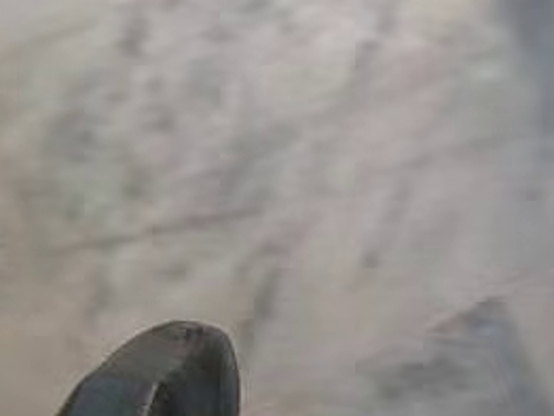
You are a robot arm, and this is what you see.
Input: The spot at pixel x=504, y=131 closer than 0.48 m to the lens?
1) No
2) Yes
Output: 1
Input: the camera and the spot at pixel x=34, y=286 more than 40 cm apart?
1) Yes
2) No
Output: 1
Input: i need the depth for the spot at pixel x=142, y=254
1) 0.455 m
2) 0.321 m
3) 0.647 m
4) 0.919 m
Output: 3
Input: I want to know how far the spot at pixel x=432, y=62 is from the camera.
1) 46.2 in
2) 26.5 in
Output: 2
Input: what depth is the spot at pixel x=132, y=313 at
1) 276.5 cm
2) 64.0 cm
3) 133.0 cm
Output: 2
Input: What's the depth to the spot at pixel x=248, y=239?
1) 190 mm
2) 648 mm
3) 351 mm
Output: 2
